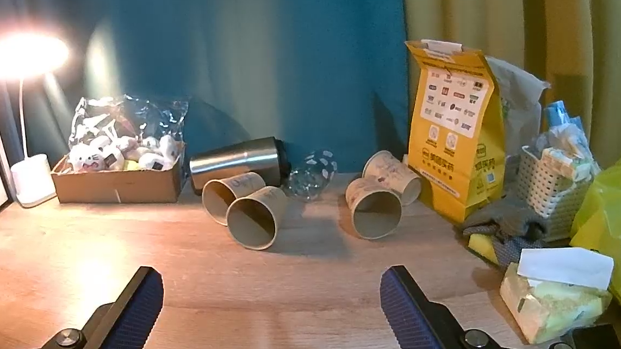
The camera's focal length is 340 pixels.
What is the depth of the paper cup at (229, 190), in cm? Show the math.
True size ~ 8.7 cm
Endpoints: (207, 212), (247, 173)
Size in pixels = sqrt((247 - 207)**2 + (212 - 173)**2) = 56 px
Depth = focal length * true size / size in pixels = 340 * 8.7 / 56 = 52.8 cm
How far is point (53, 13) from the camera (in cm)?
48.9
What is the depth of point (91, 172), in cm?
53.0
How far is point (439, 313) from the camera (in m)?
0.082
